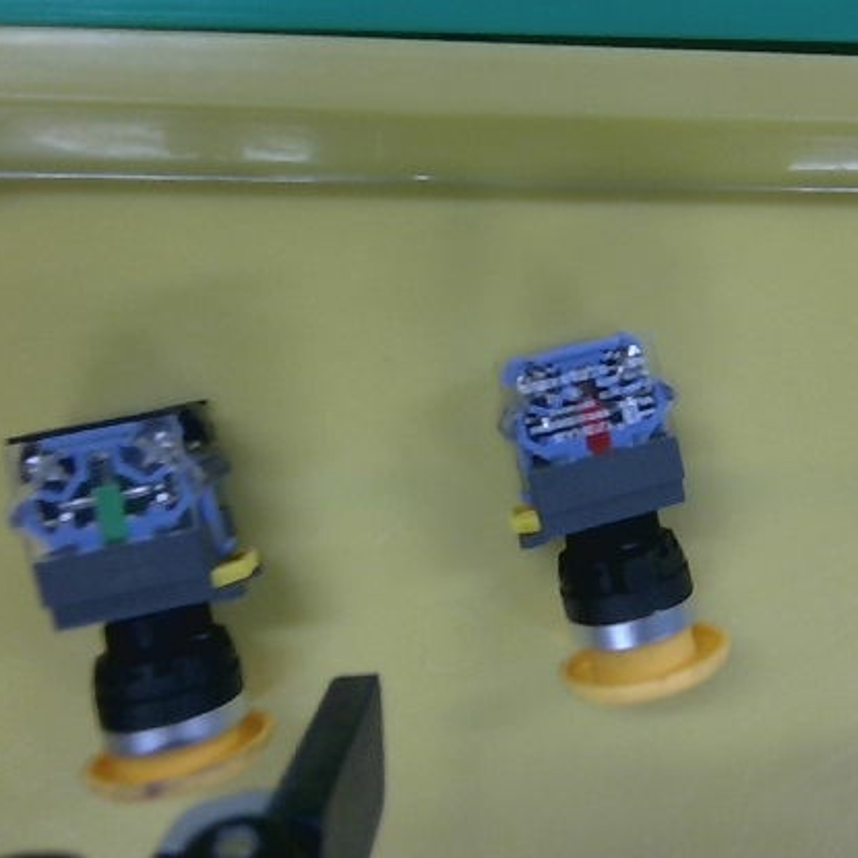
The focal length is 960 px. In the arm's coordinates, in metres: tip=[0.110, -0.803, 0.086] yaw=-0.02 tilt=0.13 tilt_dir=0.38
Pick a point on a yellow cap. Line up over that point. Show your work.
Yellow cap: pixel (658, 670)
Spot straight below the gripper: (590, 638)
Offset right in the image: about 0.014 m
Offset up in the image: about -0.008 m
Image right, in the arm's axes = (cos(yaw), sin(yaw)) = (cos(-0.02), sin(-0.02)) = (1.000, -0.020)
Image up, in the arm's axes = (-sin(yaw), cos(yaw)) = (0.020, 1.000)
Move = offset right * image right + offset up * image up = 0.014 * (1.000, -0.020) + (-0.008) * (0.020, 1.000) = (0.014, -0.008) m
New position = tip + move = (0.110, -0.803) + (0.014, -0.008) = (0.124, -0.811) m
Length of the move = sqrt(0.014^2 + (-0.008)^2) = 0.016 m
Lined up to begin with (within 0.02 m)? 0.016 < 0.02, so yes
